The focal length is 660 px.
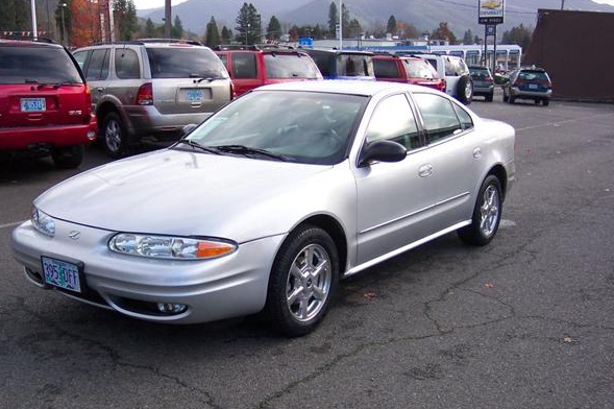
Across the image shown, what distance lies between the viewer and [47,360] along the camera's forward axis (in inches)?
148

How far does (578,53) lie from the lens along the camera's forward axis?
35683 mm

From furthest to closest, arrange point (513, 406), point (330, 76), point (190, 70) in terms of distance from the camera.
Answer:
1. point (330, 76)
2. point (190, 70)
3. point (513, 406)

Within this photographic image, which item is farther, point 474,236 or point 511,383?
point 474,236

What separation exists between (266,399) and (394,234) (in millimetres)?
1799

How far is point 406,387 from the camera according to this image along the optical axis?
11.3 feet

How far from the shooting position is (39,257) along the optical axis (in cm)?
384

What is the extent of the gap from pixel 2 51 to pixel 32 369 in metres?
5.85

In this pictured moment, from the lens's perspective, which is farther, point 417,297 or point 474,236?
point 474,236

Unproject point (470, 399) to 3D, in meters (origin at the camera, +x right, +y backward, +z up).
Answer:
(0.83, -3.31, -0.99)

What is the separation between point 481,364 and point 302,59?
1011cm

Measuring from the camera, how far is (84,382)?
3.49 m

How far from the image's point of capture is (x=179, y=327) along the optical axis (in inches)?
163

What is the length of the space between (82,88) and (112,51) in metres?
2.06

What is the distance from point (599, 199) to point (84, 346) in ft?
21.9

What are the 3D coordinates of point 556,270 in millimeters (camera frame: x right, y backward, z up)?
(2046, -5359, -544)

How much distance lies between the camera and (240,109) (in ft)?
17.1

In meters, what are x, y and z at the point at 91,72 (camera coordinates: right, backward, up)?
(-3.65, -11.15, 2.23)

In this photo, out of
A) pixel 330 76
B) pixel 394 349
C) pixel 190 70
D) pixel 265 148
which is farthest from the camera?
pixel 330 76

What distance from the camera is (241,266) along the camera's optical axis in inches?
139

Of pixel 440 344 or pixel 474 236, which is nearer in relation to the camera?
pixel 440 344

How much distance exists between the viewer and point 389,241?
184 inches

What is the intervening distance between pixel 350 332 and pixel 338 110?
1.62 m
